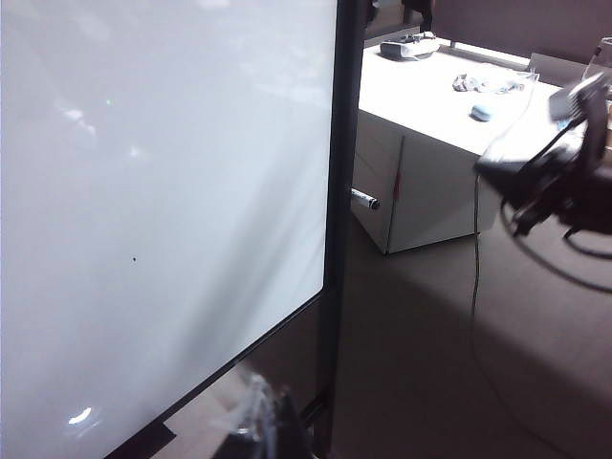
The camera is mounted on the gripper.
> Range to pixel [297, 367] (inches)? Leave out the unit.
55.7
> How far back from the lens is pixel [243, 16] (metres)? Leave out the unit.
0.395
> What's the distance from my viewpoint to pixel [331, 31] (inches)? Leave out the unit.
19.1
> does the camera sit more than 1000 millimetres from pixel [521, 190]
No.
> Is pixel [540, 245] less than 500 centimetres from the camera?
Yes.
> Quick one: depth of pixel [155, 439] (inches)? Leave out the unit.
20.8
